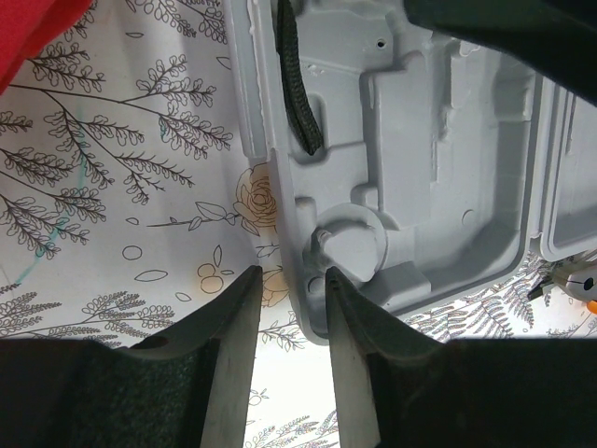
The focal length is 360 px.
Give me the depth of the spot at pixel (40, 300). (Unit: centimetres) Number only. 12.3
How far into the scene is the spot at pixel (99, 203), counting from the camera (centimetres)? Number only. 12.1
Please tell me the depth of the spot at pixel (381, 174) as seen from the camera. (Unit: centimetres) Number only. 14.0
What's the distance to the spot at pixel (160, 253) from the camera position (centimetres)? Number only. 13.4
What depth would a depth sensor at the camera report for the spot at pixel (213, 331) (centimetres)? Number only. 8.2
Depth to the spot at pixel (473, 114), please. (Unit: centimetres) Number only. 15.8
